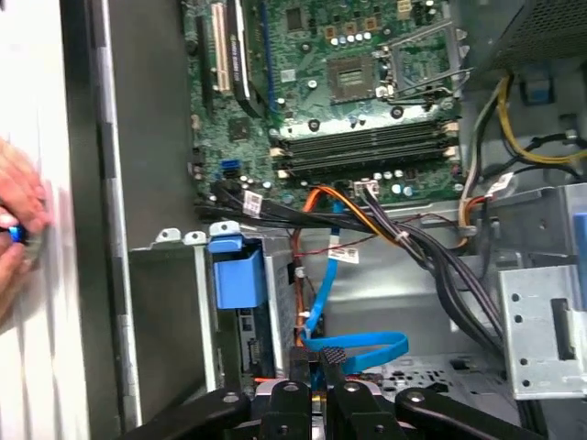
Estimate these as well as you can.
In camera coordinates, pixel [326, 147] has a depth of 328 mm.
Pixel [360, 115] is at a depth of 324 mm.
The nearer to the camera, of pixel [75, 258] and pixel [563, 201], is pixel [563, 201].
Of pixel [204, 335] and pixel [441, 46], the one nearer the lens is pixel [204, 335].
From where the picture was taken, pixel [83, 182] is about 200 mm away.
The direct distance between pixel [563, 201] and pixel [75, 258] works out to 253 mm.
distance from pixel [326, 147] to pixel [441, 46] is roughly 134 mm
